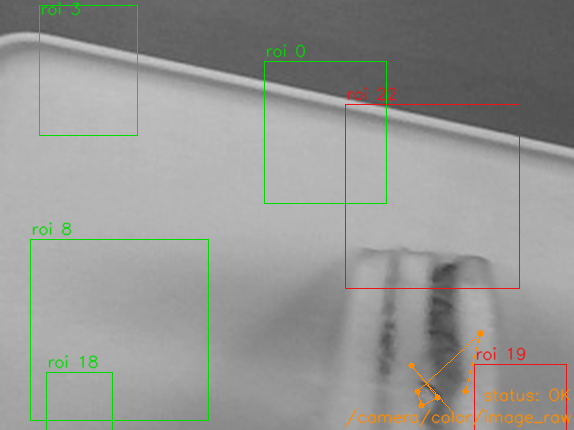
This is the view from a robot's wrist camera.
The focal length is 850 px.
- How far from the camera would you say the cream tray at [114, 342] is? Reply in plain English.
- The cream tray at [114, 342] lies at roughly 32.5cm from the camera.
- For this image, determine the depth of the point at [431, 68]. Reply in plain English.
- The z-distance from the camera to the point at [431, 68] is 31.3cm.
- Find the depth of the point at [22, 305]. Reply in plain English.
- The distance from the camera to the point at [22, 305] is 32.4cm.
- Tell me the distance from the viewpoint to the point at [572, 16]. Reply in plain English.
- From the lens, the point at [572, 16] is about 31.1cm away.
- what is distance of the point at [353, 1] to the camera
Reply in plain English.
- From the viewpoint of this photo, the point at [353, 1] is 31.2cm away.
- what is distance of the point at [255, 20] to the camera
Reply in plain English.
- From the lens, the point at [255, 20] is about 31.3cm away.
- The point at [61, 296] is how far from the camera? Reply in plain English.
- The distance between the lens and the point at [61, 296] is 32.4cm.
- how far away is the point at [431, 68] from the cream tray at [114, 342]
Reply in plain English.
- The direct distance between the cream tray at [114, 342] and the point at [431, 68] works out to 15.8cm.
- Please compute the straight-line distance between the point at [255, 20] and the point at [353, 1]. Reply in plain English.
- The estimated distance from the point at [353, 1] to the point at [255, 20] is 3.6cm.
